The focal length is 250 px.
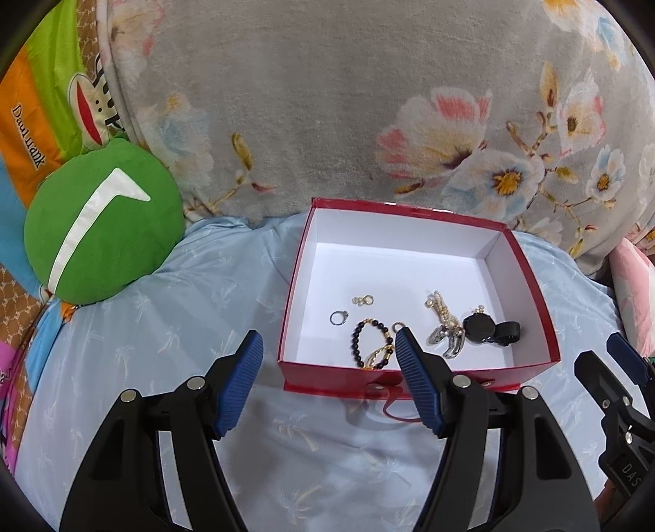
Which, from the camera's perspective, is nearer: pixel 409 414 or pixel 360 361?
pixel 409 414

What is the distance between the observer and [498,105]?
0.258 meters

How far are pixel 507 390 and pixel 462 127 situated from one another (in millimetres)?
388

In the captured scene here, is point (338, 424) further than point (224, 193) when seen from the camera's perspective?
No

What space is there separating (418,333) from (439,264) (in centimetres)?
14.1

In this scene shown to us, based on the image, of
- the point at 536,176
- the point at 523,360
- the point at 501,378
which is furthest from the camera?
the point at 536,176

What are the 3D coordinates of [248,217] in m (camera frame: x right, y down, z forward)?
(-0.158, -0.098, 0.483)

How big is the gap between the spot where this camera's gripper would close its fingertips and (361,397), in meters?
0.175

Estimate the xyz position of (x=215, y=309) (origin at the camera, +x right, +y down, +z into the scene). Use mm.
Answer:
(-160, 63, 335)

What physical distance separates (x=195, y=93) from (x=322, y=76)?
19.6 centimetres

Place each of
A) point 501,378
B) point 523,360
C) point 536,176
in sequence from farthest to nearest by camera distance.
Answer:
1. point 536,176
2. point 523,360
3. point 501,378

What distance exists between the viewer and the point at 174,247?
43.5 cm

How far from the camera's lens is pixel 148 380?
0.787 ft

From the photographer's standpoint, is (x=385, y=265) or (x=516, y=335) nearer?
(x=516, y=335)

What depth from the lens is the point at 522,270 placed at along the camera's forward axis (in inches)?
11.64

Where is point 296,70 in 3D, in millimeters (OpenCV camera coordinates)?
(-41, -263, 263)

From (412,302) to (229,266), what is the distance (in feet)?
0.943

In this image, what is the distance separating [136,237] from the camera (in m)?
0.360

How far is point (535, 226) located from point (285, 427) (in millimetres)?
627

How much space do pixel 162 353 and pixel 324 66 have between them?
44.0cm

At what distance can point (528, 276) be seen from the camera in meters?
0.280

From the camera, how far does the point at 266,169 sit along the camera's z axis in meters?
0.396

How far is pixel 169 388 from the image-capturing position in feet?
0.785

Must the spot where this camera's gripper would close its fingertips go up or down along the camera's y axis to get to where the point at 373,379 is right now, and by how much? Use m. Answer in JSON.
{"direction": "down", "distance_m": 0.069}

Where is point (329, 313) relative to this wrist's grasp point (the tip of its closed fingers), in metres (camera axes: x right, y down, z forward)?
(0.003, 0.029, 0.203)

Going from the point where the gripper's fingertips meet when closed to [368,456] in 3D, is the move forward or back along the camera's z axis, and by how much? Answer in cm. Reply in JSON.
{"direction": "forward", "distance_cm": 7.2}

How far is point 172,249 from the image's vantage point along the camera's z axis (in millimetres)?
436
